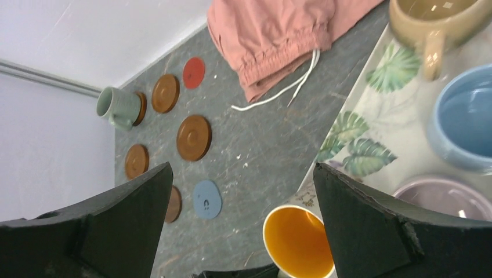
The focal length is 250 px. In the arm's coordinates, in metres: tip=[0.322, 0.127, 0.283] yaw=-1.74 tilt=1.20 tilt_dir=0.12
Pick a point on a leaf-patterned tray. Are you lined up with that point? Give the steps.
Leaf-patterned tray: at (375, 147)
Spot straight below the gripper: (356, 183)
Gap right in the picture ≈ 0.030 m
Gap up in the picture ≈ 0.048 m
Picture right, in the arm's axes = (cos(yaw), sin(yaw)) = (cos(-1.74), sin(-1.74)) = (-0.168, -0.986)
Picture up, in the arm's axes = (-sin(yaw), cos(yaw)) = (0.986, -0.168)
Move = gap right × picture right + gap up × picture up = 0.030 × (-0.168, -0.986) + 0.048 × (0.986, -0.168) = (0.042, -0.038) m
Target = tip + move = (0.322, 0.127) + (0.042, -0.038) = (0.364, 0.089) m
Length of the move = √(0.042² + (-0.038)²) = 0.057 m
Lined up (within 0.02 m)? 0.057 ≥ 0.02, so no
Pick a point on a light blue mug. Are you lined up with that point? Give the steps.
Light blue mug: at (460, 123)
Spot straight below the gripper: (356, 183)
Gap right in the picture ≈ 0.125 m
Gap up in the picture ≈ 0.066 m
Picture right, in the arm's axes = (cos(yaw), sin(yaw)) = (cos(-1.74), sin(-1.74)) = (-0.168, -0.986)
Picture up, in the arm's axes = (-sin(yaw), cos(yaw)) = (0.986, -0.168)
Move = gap right × picture right + gap up × picture up = 0.125 × (-0.168, -0.986) + 0.066 × (0.986, -0.168) = (0.044, -0.134) m
Target = tip + move = (0.322, 0.127) + (0.044, -0.134) = (0.366, -0.007) m
Length of the move = √(0.044² + (-0.134)²) = 0.141 m
Lined up (within 0.02 m)? 0.141 ≥ 0.02, so no
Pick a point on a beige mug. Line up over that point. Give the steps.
Beige mug: at (433, 24)
Spot straight below the gripper: (356, 183)
Gap right in the picture ≈ 0.111 m
Gap up in the picture ≈ 0.156 m
Picture right, in the arm's axes = (cos(yaw), sin(yaw)) = (cos(-1.74), sin(-1.74)) = (-0.168, -0.986)
Picture up, in the arm's axes = (-sin(yaw), cos(yaw)) = (0.986, -0.168)
Move = gap right × picture right + gap up × picture up = 0.111 × (-0.168, -0.986) + 0.156 × (0.986, -0.168) = (0.135, -0.136) m
Target = tip + move = (0.322, 0.127) + (0.135, -0.136) = (0.457, -0.009) m
Length of the move = √(0.135² + (-0.136)²) = 0.192 m
Lined up before moving (within 0.02 m)? 0.192 ≥ 0.02, so no
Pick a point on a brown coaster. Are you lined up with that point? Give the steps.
Brown coaster: at (194, 139)
Spot straight below the gripper: (356, 183)
Gap right in the picture ≈ -0.343 m
Gap up in the picture ≈ 0.110 m
Picture right, in the arm's axes = (cos(yaw), sin(yaw)) = (cos(-1.74), sin(-1.74)) = (-0.168, -0.986)
Picture up, in the arm's axes = (-sin(yaw), cos(yaw)) = (0.986, -0.168)
Move = gap right × picture right + gap up × picture up = -0.343 × (-0.168, -0.986) + 0.110 × (0.986, -0.168) = (0.166, 0.320) m
Target = tip + move = (0.322, 0.127) + (0.166, 0.320) = (0.488, 0.447) m
Length of the move = √(0.166² + 0.320²) = 0.360 m
Lined up (within 0.02 m)? 0.360 ≥ 0.02, so no
